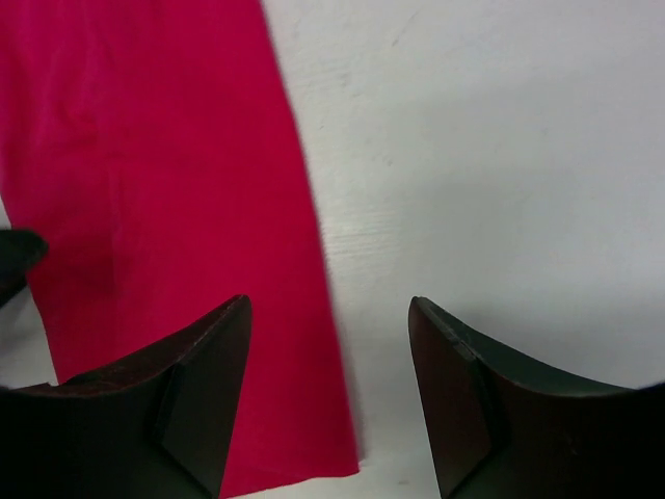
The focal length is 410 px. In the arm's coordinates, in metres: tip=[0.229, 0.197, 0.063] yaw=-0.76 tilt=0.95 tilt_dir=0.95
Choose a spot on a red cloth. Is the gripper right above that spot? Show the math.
Red cloth: pixel (151, 158)
Where the gripper would land: (348, 292)
Error right in the image ≈ -0.117 m
Error up in the image ≈ 0.077 m
Image right, in the arm's axes = (cos(yaw), sin(yaw)) = (cos(-0.76), sin(-0.76)) = (0.725, -0.689)
Image up, in the arm's axes = (-sin(yaw), cos(yaw)) = (0.689, 0.725)
Move = error right × image right + error up × image up = -0.117 × (0.725, -0.689) + 0.077 × (0.689, 0.725) = (-0.032, 0.136) m
Goal = tip + move = (0.229, 0.197) + (-0.032, 0.136) = (0.197, 0.333) m
Distance to move = √((-0.032)² + 0.136²) = 0.140 m
Lined up (within 0.02 m)? 0.140 ≥ 0.02, so no
